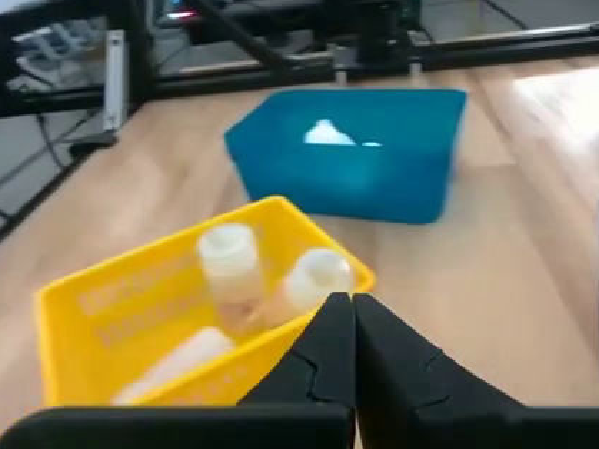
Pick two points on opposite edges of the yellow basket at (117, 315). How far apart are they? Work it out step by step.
True span ≈ 15.6 cm
Opposite edges: (43, 380), (357, 257)
Span in the image = √((357 - 43)² + (380 - 257)²) = 337 px
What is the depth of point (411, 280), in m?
0.309
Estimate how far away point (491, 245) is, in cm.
32.8
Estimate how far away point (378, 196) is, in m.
0.353
